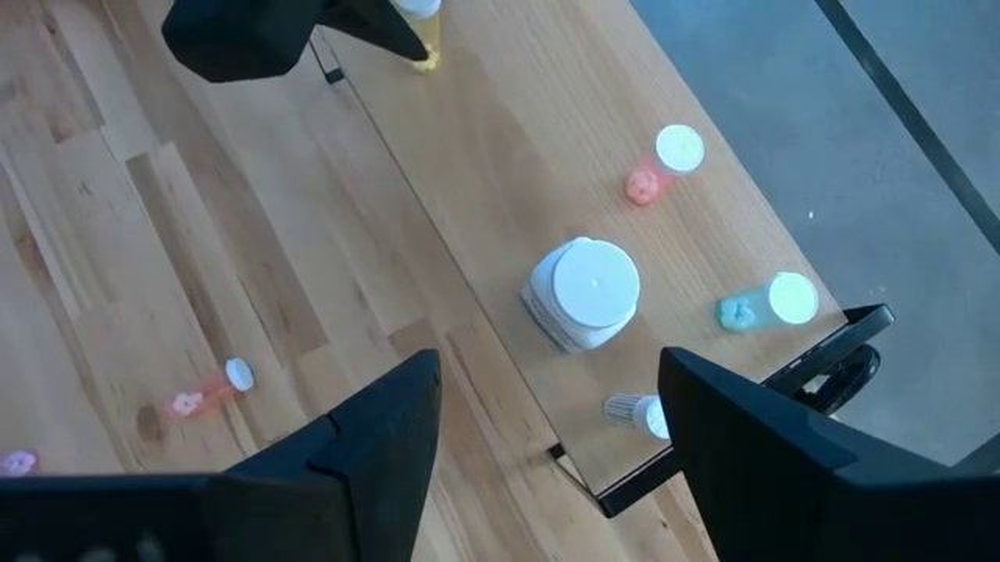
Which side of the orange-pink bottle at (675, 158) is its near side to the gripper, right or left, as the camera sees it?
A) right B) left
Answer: B
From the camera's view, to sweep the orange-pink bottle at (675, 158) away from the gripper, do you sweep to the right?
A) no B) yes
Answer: B
